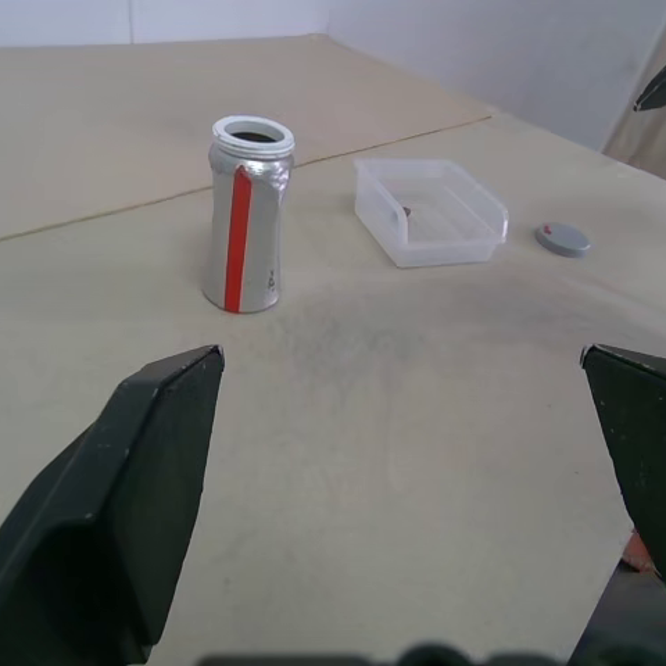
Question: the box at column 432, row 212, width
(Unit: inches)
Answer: 4.8

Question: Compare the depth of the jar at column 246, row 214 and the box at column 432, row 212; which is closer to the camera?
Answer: jar

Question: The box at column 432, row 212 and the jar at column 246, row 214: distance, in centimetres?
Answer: 23.6

